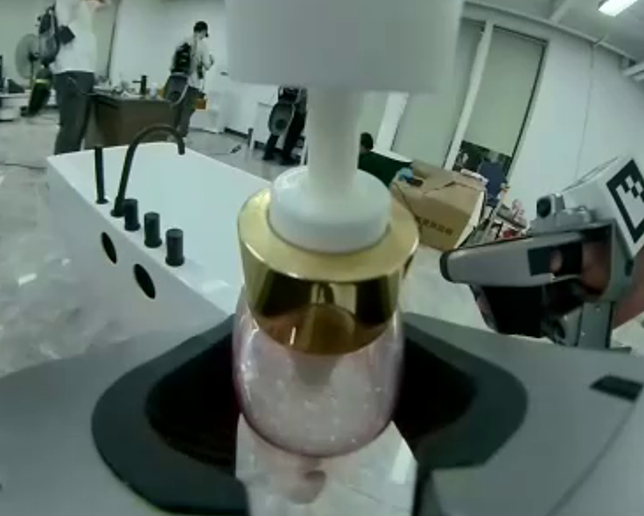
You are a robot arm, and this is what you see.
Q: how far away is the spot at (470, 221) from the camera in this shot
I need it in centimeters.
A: 208.3 centimeters
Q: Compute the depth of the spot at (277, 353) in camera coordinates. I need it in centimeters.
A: 8.4 centimeters
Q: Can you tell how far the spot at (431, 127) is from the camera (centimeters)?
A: 319.0 centimeters
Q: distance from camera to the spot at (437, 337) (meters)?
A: 0.092 meters
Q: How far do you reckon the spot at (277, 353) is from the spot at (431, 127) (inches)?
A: 152.9 inches
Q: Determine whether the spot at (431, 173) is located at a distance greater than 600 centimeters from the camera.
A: No
